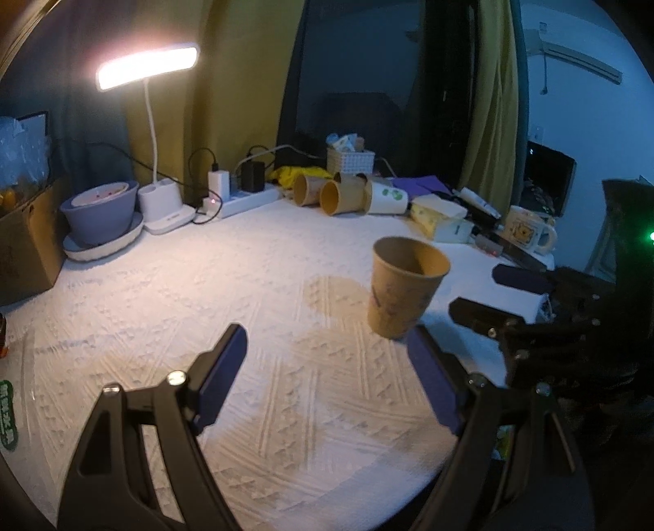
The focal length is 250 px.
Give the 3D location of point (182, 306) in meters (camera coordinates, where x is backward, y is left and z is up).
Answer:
(-0.239, 0.155, -0.045)

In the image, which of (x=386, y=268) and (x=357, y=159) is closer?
(x=386, y=268)

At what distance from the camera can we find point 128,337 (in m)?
0.19

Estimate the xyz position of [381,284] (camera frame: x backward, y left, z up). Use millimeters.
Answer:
(-208, -48, -16)

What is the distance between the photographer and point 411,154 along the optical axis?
3.642 feet

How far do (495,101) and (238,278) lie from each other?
127.1cm

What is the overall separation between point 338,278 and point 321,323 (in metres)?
0.08

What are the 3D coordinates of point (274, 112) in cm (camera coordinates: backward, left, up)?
(-48.5, 11.3, 35.0)

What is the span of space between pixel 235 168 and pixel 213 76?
21.5 cm

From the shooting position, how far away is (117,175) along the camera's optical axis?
341 mm

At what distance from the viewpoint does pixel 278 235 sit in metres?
0.41

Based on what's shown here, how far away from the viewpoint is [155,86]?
27.5cm

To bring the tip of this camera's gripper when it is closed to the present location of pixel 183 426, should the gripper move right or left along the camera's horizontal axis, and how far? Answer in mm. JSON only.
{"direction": "left", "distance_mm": 39}

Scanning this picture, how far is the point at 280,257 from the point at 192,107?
0.37 meters

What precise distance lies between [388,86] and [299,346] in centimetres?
98.9

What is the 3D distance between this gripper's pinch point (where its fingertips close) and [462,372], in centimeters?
7.5

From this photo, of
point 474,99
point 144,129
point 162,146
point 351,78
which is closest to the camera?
point 144,129

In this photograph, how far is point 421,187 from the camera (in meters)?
0.64

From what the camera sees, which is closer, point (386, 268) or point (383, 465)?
point (383, 465)

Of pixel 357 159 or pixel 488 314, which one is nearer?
pixel 488 314

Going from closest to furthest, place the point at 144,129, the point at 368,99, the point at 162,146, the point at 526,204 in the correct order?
the point at 144,129, the point at 162,146, the point at 368,99, the point at 526,204

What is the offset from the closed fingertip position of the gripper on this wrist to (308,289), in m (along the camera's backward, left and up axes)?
(-0.162, 0.018, 0.007)

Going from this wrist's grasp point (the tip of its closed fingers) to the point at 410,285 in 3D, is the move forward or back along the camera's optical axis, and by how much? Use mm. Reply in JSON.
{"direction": "forward", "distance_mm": 60}

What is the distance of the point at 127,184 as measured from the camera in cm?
33.0

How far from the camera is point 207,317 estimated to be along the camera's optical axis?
0.23 m

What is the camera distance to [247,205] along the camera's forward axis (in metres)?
0.49

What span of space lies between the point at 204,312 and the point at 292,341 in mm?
100
